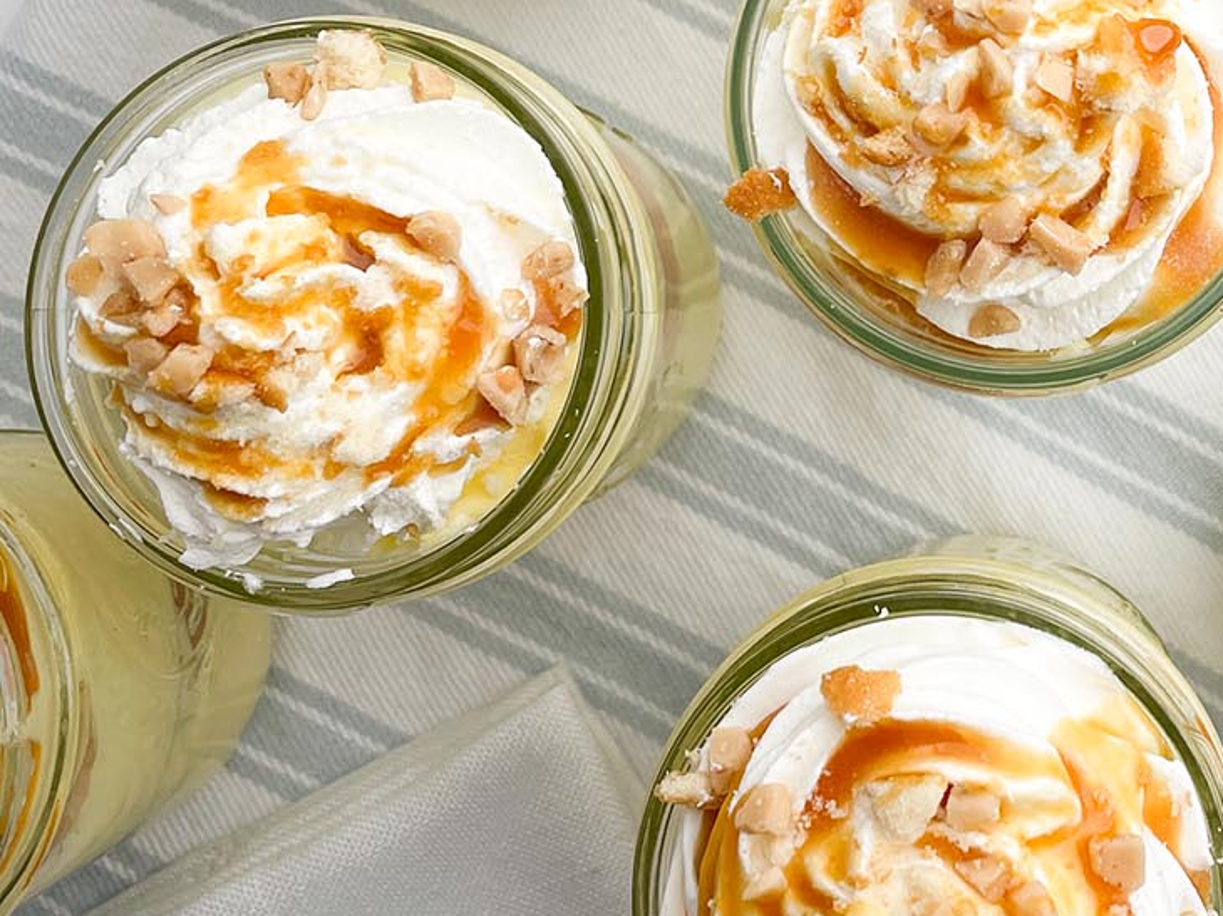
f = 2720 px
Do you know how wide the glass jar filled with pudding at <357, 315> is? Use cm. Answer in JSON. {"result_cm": 6.9}
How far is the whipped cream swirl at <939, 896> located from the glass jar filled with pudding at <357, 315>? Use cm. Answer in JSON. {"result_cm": 9.7}
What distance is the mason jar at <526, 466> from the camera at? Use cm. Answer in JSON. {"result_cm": 34.1}
